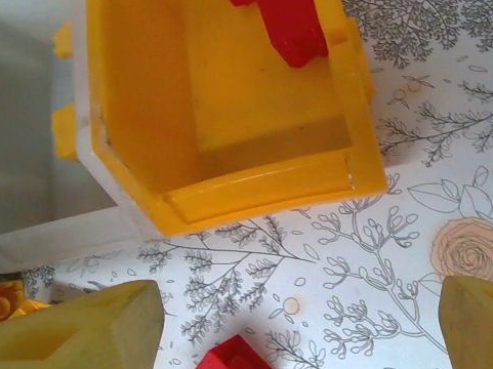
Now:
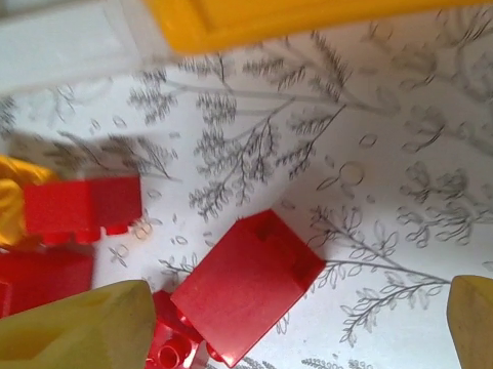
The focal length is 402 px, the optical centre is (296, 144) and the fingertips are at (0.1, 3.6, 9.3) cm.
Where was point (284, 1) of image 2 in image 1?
[231, 205]
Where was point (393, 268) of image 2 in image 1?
out of view
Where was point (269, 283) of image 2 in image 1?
out of view
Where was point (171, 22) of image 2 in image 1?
[161, 220]
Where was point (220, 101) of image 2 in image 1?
[201, 256]
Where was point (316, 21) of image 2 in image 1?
[252, 215]
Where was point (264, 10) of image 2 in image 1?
[220, 211]
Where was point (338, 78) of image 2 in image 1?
[278, 238]
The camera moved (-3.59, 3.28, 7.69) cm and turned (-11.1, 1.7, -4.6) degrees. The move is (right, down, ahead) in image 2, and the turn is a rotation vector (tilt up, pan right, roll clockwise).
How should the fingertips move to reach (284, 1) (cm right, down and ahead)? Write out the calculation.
Same point in image 1: (231, 205)
Lens distortion: small
Corrected for the turn = (231, 205) rotated by (11.1, -1.7, 4.6) degrees = (218, 121)
Parallax in y = 121 - 1 = 120 px
Pixels from centre = 121 - 144 = -23 px
Depth = (focal length * move down - pixels from centre * move ahead) / parallax = (402 * 3.28 - (-23) * 7.69) / 120 = (1318.56 - (-176.87)) / 120 = 1495.43 / 120 = 12.5 cm
Right of the camera = (x - centre x) * depth / focal length = (284 - 296) * 12.5 / 402 = -0.4 cm
Down from the camera = (y - centre y) * depth / focal length = (1 - 144) * 12.5 / 402 = -4.4 cm
From the fingertips = (right, down, depth) - fingertips = (-0.4, -4.4, 12.5) - (0.1, 3.6, 9.3) = (-0.5, -8.0, 3.2) cm
Between the fingers? no
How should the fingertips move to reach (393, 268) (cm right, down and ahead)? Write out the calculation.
Same point in image 1: out of view, so can't triangulate
Depth ~ 14.7 cm
Right of the camera = (x - centre x) * depth / focal length = (393 - 296) * 14.7 / 402 = 3.5 cm
Down from the camera = (y - centre y) * depth / focal length = (268 - 144) * 14.7 / 402 = 4.5 cm
From the fingertips = (right, down, depth) - fingertips = (3.5, 4.5, 14.7) - (0.1, 3.6, 9.3) = (3.4, 0.9, 5.4) cm
Between the fingers? no
